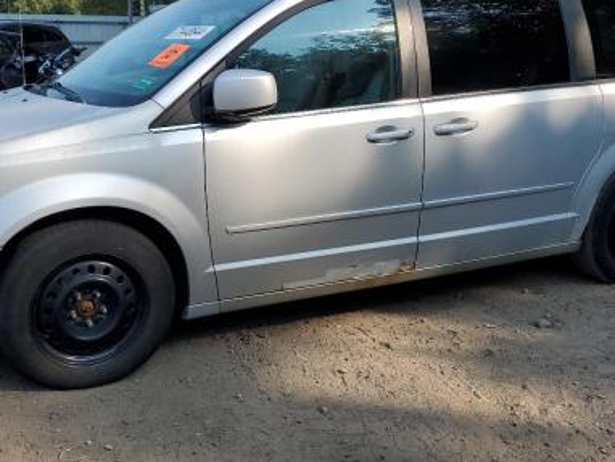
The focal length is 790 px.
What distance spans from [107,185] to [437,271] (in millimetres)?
1880

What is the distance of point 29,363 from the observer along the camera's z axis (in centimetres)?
333

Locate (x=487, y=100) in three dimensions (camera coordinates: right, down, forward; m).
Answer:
(0.95, -0.69, 4.21)

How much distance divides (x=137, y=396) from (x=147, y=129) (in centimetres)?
116

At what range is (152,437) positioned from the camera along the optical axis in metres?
3.13

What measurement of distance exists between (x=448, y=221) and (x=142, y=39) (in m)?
1.89

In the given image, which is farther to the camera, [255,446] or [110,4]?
[110,4]

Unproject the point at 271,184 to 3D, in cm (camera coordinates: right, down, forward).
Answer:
(-17, -22, 363)

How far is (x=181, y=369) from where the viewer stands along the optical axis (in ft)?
12.1

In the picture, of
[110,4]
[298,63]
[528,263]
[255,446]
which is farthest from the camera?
[110,4]

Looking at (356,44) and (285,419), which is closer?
(285,419)

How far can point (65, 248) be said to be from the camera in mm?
3269

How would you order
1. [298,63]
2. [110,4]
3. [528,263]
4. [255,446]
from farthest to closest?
1. [110,4]
2. [528,263]
3. [298,63]
4. [255,446]

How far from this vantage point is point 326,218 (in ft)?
12.4

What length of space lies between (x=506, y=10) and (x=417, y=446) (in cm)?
248

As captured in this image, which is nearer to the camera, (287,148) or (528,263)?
(287,148)

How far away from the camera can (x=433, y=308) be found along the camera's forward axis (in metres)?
4.53

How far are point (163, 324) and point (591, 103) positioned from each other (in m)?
2.70

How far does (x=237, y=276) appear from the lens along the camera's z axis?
368 cm

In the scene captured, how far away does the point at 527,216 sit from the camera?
4449 millimetres

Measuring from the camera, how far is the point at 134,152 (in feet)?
11.0

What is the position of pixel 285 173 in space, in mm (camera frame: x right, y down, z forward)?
(-102, -270, 3649)

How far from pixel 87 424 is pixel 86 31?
21.8m
